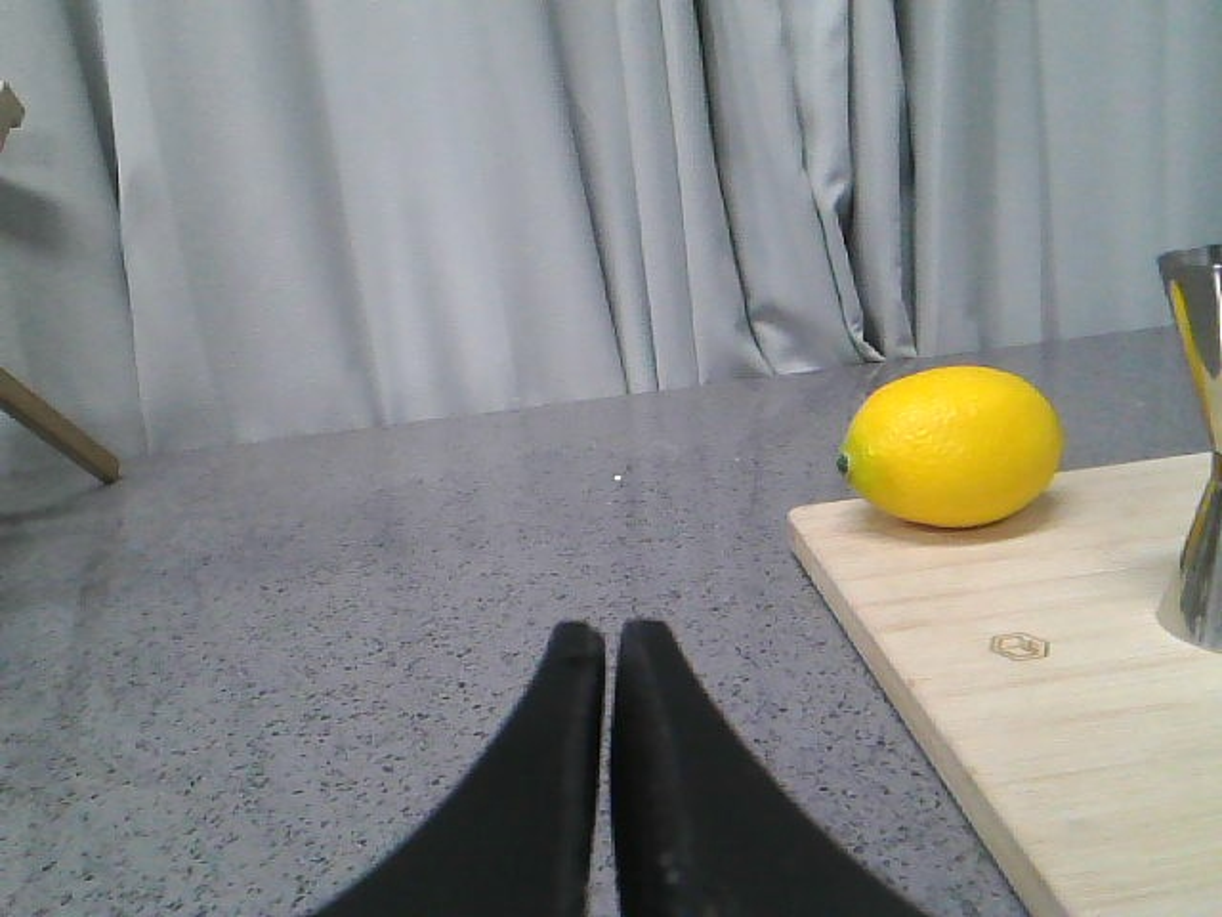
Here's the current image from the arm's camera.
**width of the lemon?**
around 0.079 m

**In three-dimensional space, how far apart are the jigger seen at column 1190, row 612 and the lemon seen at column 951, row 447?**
around 0.094 m

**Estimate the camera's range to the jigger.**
around 0.286 m

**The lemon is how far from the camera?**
around 0.352 m

